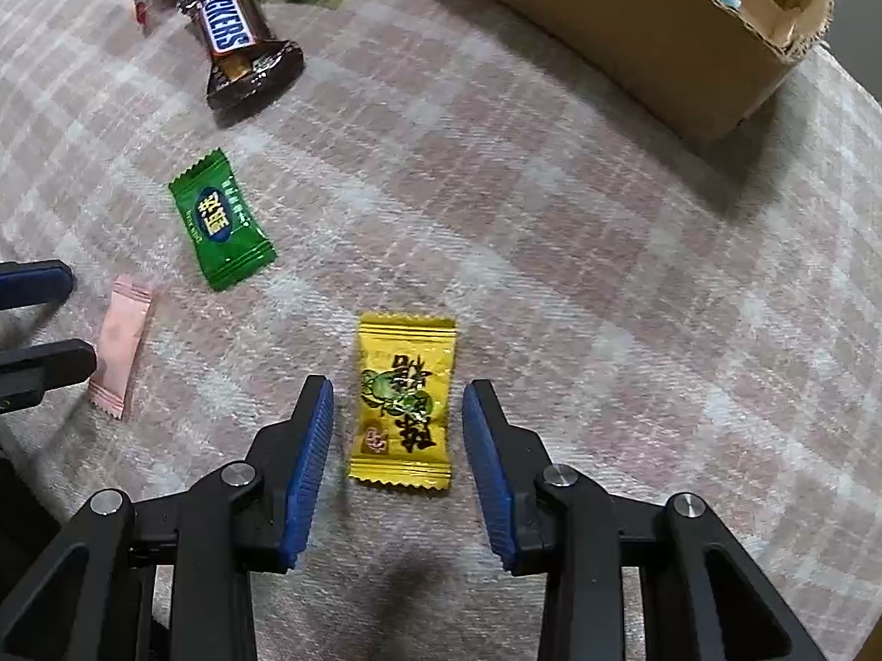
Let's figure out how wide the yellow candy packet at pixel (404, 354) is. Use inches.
I'd estimate 1.0 inches.
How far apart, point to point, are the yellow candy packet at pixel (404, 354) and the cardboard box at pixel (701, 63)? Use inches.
Around 5.2 inches, point to point.
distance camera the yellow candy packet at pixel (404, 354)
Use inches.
4.9 inches from the camera.
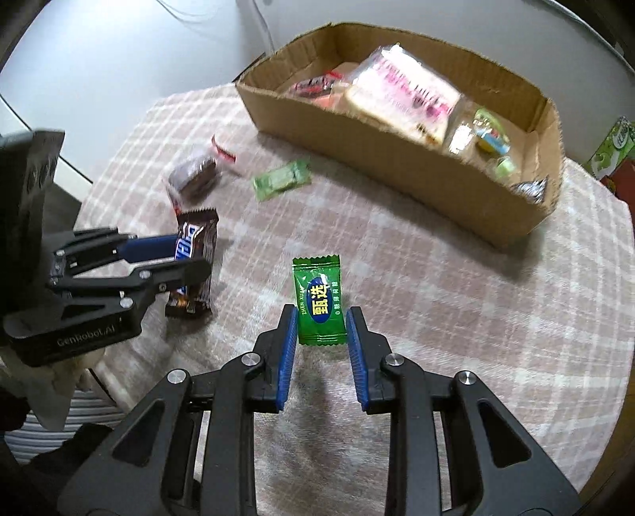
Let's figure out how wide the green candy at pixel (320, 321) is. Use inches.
I'd estimate 0.9 inches.
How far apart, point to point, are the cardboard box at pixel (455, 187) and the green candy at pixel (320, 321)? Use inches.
Around 4.2 inches, point to point.
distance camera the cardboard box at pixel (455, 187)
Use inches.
4.8 inches from the camera.
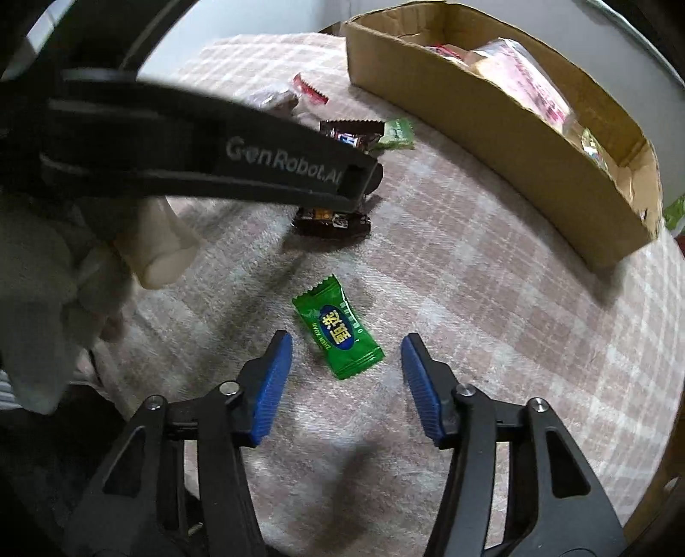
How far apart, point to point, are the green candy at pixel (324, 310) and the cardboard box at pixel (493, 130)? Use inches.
Around 5.5 inches, point to point.
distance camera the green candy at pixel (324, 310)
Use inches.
4.9 inches from the camera.
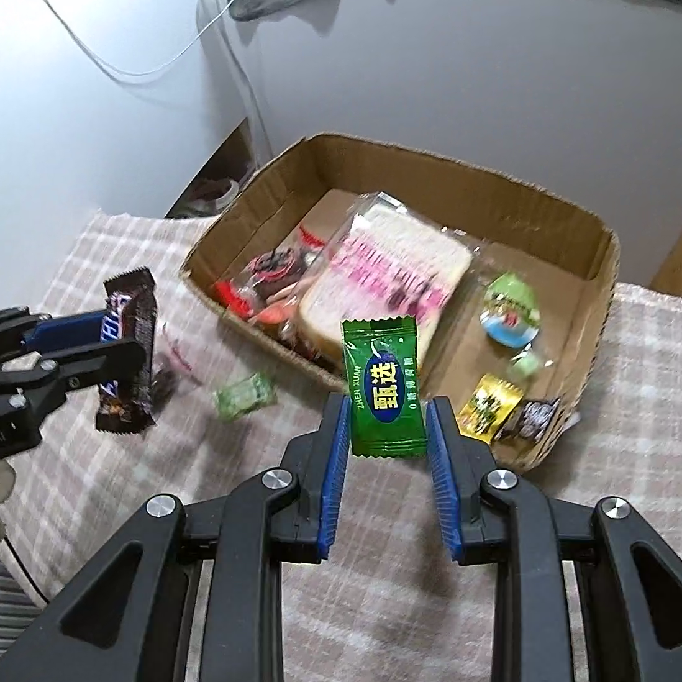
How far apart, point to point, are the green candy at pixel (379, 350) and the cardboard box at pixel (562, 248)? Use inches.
Around 7.4 inches, point to point.
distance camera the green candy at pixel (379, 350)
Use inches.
4.9 inches from the camera.
